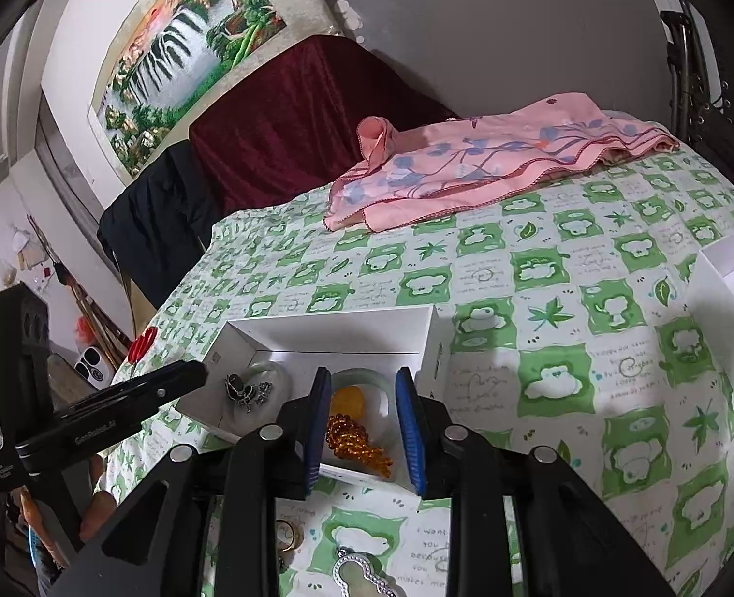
Is the surface at 391,557 set back farther from the camera than the surface at 328,120? Answer yes or no.

no

Range to the surface at 520,306?

I'd estimate 18.2 cm.

The surface at 302,375 is less than 28 cm from camera, true? Answer yes or no.

yes

what is distance of the surface at 433,536 to the camera

Close to 10.6 cm.

